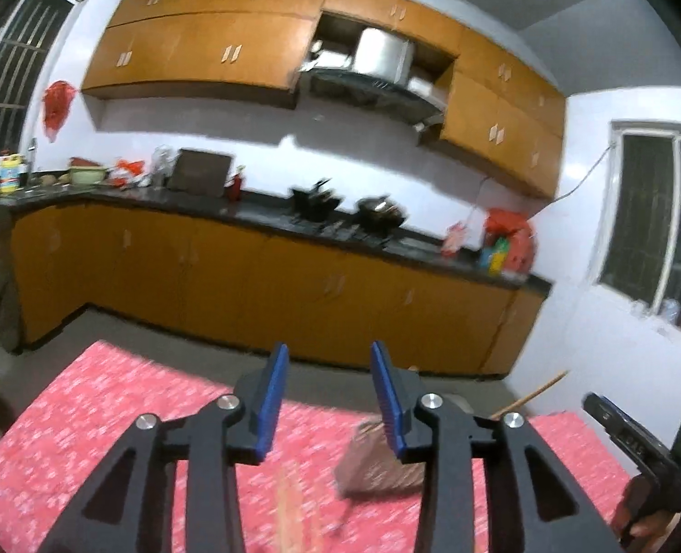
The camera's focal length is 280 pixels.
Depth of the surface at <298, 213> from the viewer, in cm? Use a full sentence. The surface at <298, 213> lies at roughly 161 centimeters from the camera.
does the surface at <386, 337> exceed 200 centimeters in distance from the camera Nope
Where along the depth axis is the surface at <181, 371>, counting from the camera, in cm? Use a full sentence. Relative to the camera, the surface at <181, 371> sits at a depth of 119 centimeters.
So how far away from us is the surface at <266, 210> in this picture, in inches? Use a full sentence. Measured from the camera, the surface at <266, 210> is 64 inches away.
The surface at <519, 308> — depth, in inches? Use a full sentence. From the lens, the surface at <519, 308> is about 66 inches away.
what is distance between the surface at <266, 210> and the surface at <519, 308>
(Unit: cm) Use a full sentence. In the real scene, the surface at <266, 210> and the surface at <519, 308> are separated by 182 centimeters, point to point.
